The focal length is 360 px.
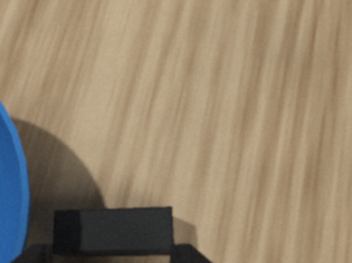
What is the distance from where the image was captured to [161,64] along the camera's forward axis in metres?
0.240

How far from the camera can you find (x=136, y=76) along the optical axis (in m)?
0.236

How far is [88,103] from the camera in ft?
0.750

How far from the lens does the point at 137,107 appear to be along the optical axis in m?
0.228

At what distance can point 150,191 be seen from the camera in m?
0.206

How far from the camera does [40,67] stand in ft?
0.784

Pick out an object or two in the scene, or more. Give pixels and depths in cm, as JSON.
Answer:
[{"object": "block", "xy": [113, 232], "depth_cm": 17.0}]
